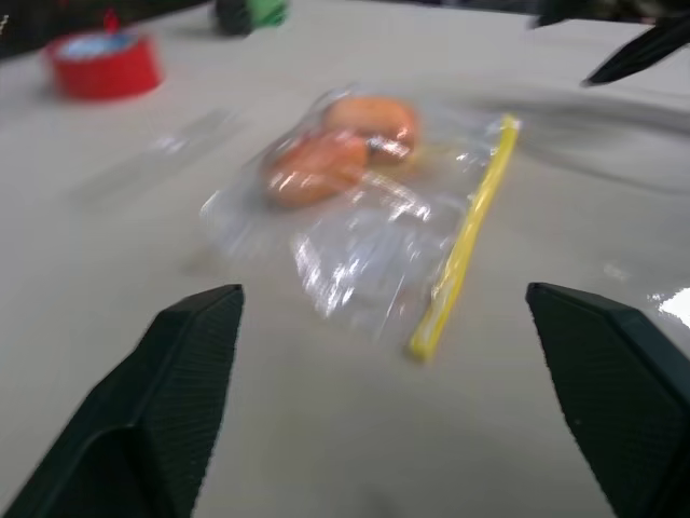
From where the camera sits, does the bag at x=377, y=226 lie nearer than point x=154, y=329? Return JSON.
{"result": false}
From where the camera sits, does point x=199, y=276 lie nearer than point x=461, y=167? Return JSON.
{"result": true}
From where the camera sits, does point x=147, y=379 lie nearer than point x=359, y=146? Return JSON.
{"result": true}
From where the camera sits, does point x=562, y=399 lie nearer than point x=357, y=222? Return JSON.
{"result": true}
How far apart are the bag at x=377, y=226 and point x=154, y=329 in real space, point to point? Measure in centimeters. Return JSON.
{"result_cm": 18.9}
